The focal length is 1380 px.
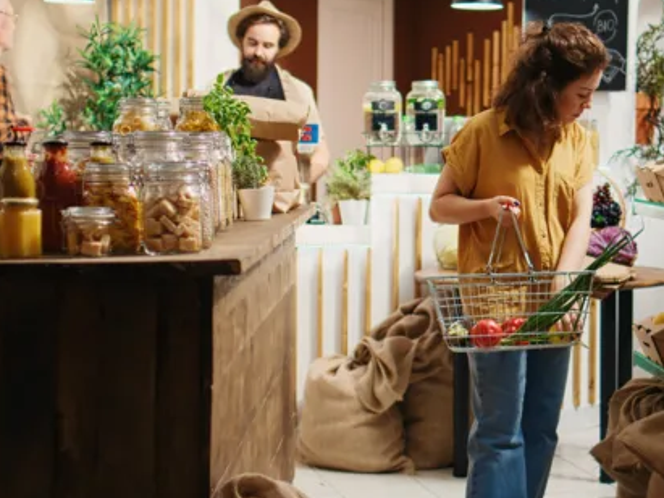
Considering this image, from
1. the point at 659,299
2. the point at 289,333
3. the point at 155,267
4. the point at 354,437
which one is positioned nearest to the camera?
the point at 155,267

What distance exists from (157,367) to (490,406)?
120 centimetres

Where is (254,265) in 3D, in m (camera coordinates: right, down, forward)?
(-0.19, 0.04, 3.34)

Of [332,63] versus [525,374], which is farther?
[332,63]

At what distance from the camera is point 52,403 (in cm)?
272

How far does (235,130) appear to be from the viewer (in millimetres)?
3923

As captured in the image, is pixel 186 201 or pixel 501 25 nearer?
pixel 186 201

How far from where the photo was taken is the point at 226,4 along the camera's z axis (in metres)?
8.88

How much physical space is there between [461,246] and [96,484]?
1.48 m

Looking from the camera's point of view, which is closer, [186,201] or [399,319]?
[186,201]

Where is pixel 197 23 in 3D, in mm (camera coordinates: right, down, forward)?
(-851, -1434, 8827)

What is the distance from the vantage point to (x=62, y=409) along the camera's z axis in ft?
8.92

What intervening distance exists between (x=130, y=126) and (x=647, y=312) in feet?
11.9

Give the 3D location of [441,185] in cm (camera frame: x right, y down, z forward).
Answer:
(30, -18, 381)

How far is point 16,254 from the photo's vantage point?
2676 millimetres

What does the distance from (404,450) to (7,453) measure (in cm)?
286

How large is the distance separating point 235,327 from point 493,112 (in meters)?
1.16

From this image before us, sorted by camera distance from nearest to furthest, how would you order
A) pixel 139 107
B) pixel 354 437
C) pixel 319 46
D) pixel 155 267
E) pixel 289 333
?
1. pixel 155 267
2. pixel 139 107
3. pixel 289 333
4. pixel 354 437
5. pixel 319 46

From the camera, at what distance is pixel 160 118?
11.8 feet

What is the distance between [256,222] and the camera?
12.5ft

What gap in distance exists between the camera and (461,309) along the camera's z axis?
369 centimetres

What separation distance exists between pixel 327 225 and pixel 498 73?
6.56m

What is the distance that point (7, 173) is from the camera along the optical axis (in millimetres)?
2777
